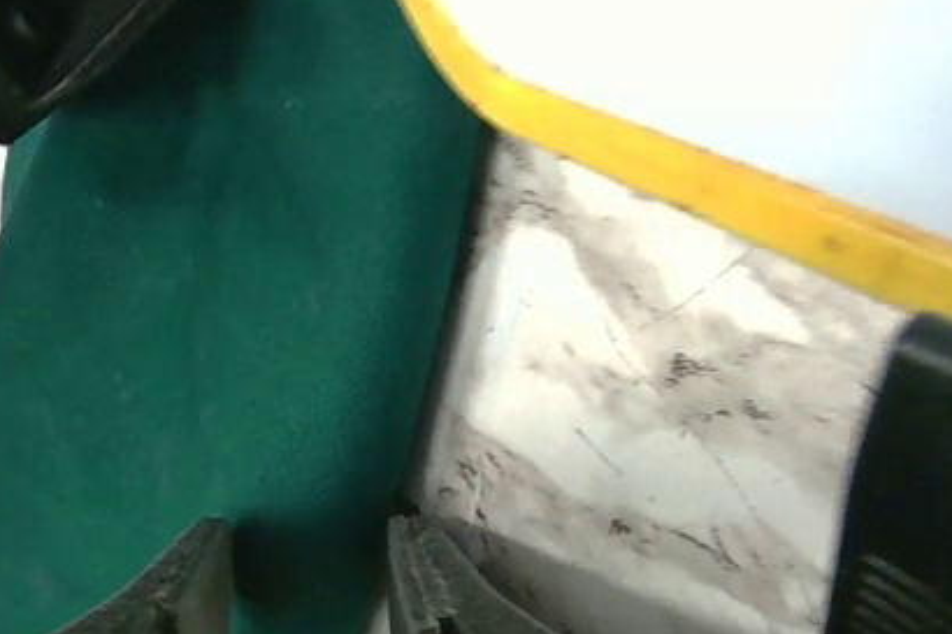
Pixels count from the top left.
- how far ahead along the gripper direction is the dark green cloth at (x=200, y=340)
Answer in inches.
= 1.6
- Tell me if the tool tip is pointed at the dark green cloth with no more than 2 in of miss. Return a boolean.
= true
